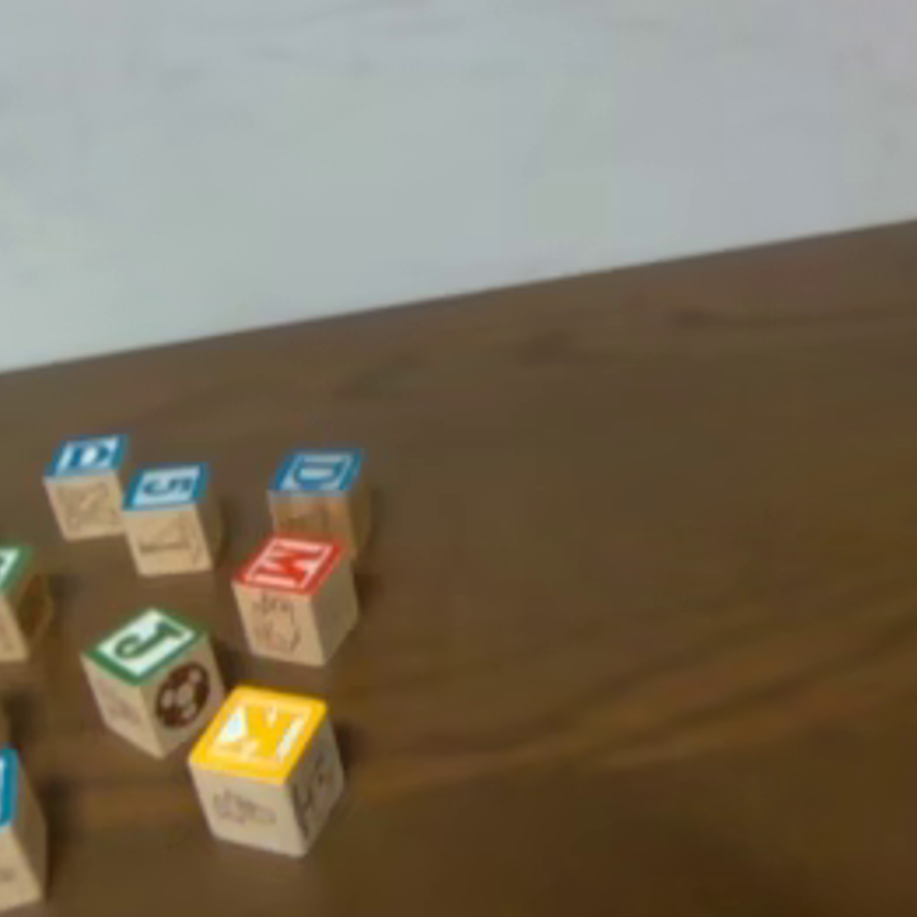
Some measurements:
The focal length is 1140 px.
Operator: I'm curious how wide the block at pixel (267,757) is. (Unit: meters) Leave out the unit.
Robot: 0.043
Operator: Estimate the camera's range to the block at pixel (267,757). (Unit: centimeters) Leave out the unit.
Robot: 30.1
